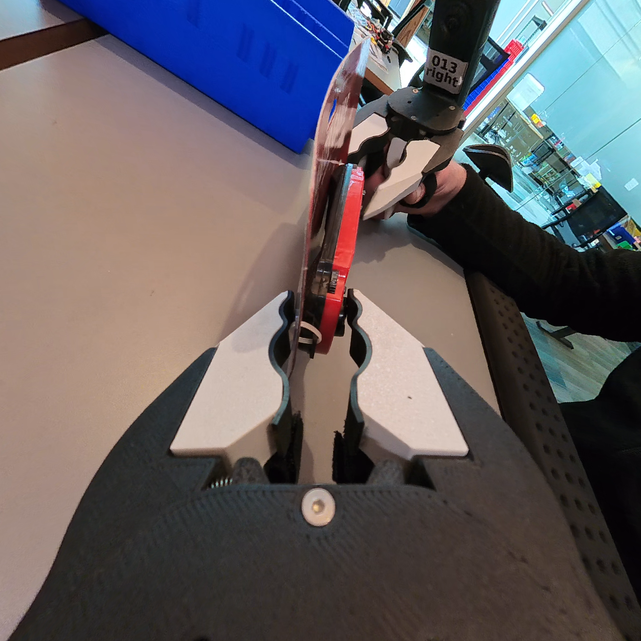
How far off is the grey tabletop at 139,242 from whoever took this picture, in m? Looks like 0.179 m.
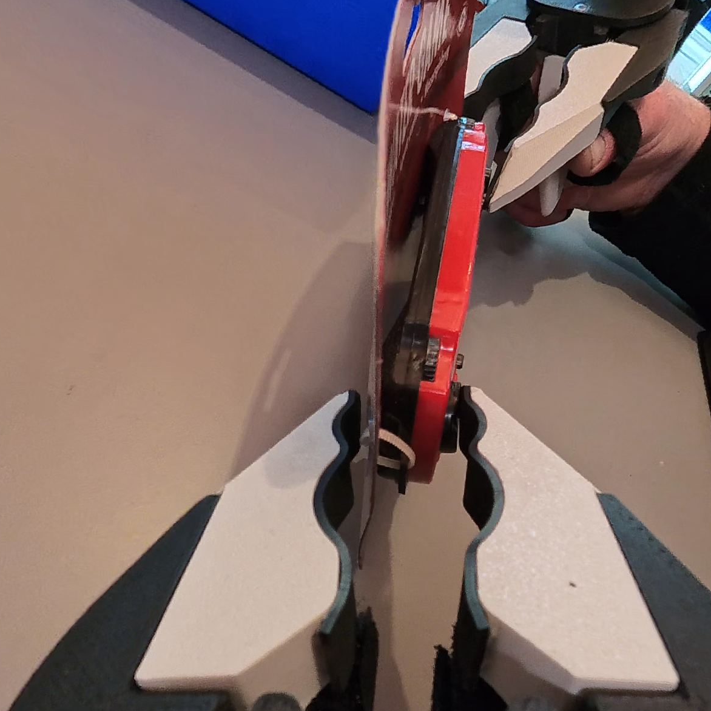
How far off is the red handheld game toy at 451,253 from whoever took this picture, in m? Looks like 0.136 m.
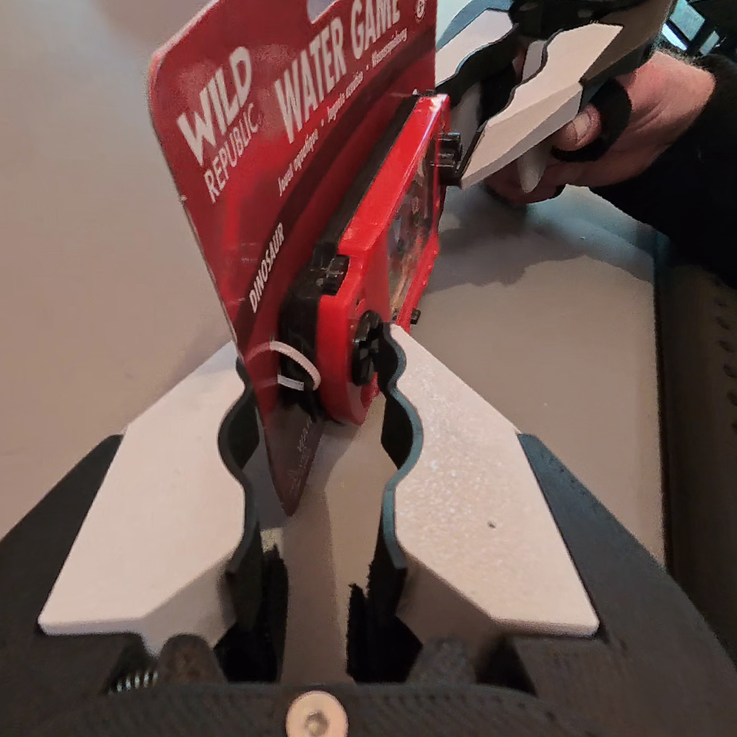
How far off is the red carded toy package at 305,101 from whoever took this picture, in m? Looks like 0.130 m.
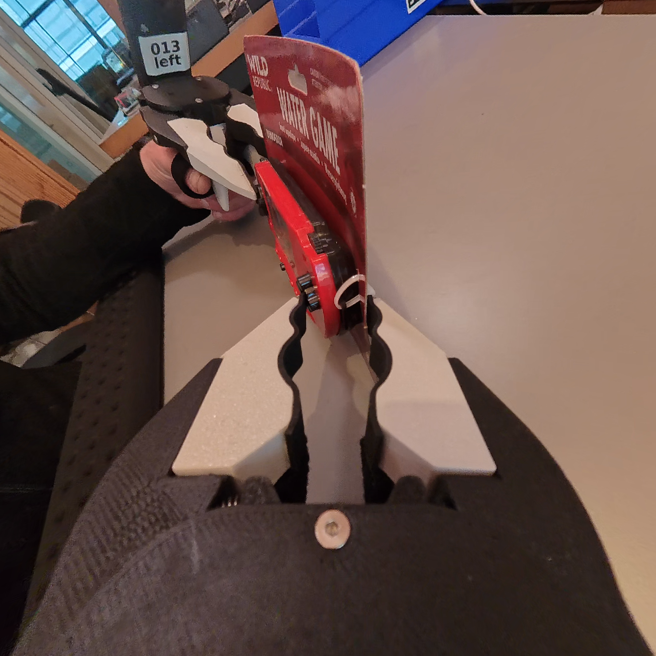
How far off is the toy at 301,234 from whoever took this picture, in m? Looks like 0.141 m.
